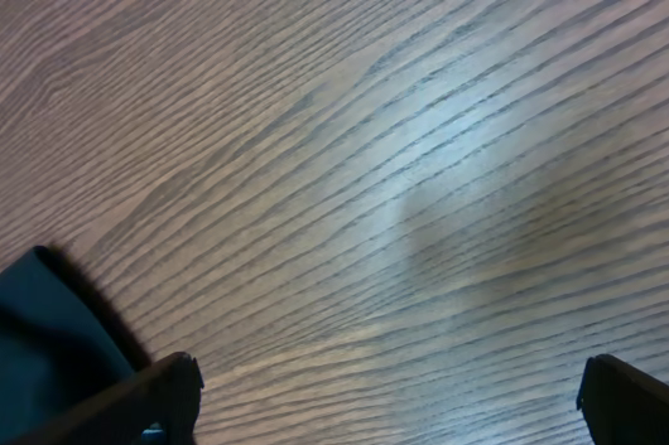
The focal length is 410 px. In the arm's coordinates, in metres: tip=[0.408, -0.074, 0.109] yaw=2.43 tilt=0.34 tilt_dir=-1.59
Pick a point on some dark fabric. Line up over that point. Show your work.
Dark fabric: at (58, 359)
Going straight down, the gripper lands at: (442, 257)
Gap right in the picture ≈ -0.262 m
Gap up in the picture ≈ -0.091 m
Picture right, in the arm's axes = (cos(yaw), sin(yaw)) = (cos(2.43), sin(2.43)) = (-0.757, 0.653)
Picture up, in the arm's axes = (-sin(yaw), cos(yaw)) = (-0.653, -0.757)
Move = gap right × picture right + gap up × picture up = -0.262 × (-0.757, 0.653) + (-0.091) × (-0.653, -0.757) = (0.258, -0.102) m
Goal = tip + move = (0.408, -0.074) + (0.258, -0.102) = (0.666, -0.176) m
Distance to move = √(0.258² + (-0.102)²) = 0.277 m
Lined up before the move (within 0.02 m)? 0.277 ≥ 0.02, so no
